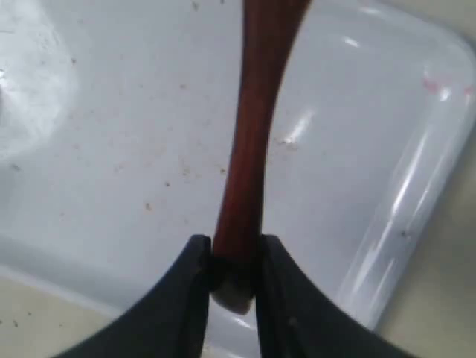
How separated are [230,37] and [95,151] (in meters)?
0.088

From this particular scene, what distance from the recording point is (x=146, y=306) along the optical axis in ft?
0.249

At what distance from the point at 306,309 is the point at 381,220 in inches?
4.67

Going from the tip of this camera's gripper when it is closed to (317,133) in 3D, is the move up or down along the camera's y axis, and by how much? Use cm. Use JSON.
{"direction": "up", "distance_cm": 4.7}

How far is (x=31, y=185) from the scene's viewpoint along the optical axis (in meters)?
0.193

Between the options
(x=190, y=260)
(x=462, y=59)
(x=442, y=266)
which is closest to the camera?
(x=190, y=260)

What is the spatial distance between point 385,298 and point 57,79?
0.193 meters

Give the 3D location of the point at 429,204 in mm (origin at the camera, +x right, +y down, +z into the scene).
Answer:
(89, 19, 171)

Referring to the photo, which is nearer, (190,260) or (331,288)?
(190,260)

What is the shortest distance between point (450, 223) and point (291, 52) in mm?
113

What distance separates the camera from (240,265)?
105 mm

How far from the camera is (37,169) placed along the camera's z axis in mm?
191

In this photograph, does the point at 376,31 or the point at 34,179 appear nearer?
the point at 376,31

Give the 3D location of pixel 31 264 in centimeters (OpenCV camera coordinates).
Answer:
(-11.1, 5.4, 19.9)

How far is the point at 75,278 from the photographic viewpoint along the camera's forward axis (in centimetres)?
19.9

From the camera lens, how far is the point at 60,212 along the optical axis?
19.4 centimetres

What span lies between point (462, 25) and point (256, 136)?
0.129 metres

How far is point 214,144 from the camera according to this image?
0.181m

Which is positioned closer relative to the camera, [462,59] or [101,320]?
[462,59]

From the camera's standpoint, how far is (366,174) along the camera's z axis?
0.585ft

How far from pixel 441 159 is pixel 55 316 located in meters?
0.216

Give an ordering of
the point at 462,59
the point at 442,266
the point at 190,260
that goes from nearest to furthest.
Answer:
the point at 190,260
the point at 462,59
the point at 442,266

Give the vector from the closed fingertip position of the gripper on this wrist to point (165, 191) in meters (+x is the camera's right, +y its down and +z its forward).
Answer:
(-0.036, -0.018, 0.067)

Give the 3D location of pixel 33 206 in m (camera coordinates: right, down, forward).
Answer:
(-0.107, 0.022, 0.195)

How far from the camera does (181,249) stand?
19.2 centimetres

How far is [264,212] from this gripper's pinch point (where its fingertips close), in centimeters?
6.7

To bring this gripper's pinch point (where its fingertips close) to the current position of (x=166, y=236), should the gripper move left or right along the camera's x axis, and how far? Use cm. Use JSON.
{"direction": "left", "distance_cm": 3.6}
